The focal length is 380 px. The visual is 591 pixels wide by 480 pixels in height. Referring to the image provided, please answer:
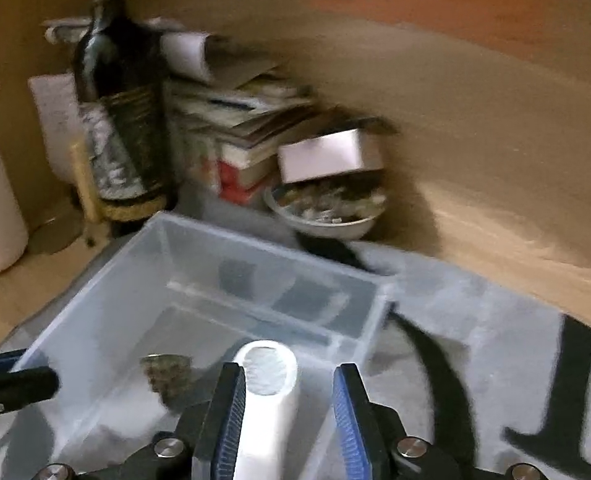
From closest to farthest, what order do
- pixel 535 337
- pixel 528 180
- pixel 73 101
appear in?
pixel 535 337 → pixel 528 180 → pixel 73 101

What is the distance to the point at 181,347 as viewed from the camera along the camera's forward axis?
0.846 feet

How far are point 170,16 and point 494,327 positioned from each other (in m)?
0.500

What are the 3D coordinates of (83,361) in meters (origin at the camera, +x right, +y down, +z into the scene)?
(-0.133, 0.073, 0.203)

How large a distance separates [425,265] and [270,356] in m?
0.182

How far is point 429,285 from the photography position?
0.314 metres

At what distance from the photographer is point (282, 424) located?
0.187 meters

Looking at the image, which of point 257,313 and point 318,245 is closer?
point 257,313

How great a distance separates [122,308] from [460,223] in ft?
1.022

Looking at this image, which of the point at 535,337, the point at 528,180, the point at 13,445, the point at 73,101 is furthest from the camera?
the point at 73,101

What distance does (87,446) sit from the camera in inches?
7.52

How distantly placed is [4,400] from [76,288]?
0.182 meters

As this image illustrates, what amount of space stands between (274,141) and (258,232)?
8.5 centimetres

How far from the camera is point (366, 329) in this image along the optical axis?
0.197 meters

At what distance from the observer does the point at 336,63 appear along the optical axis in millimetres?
344

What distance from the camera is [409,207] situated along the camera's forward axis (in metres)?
0.379

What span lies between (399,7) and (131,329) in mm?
341

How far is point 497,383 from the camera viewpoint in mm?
239

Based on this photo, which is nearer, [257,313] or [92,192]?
[257,313]

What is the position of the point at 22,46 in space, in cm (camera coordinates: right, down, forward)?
(-30.0, -22.9, 30.3)

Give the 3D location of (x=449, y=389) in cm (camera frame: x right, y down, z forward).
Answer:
(11.0, 10.3, 23.8)

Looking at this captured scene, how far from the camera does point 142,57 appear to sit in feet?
0.825
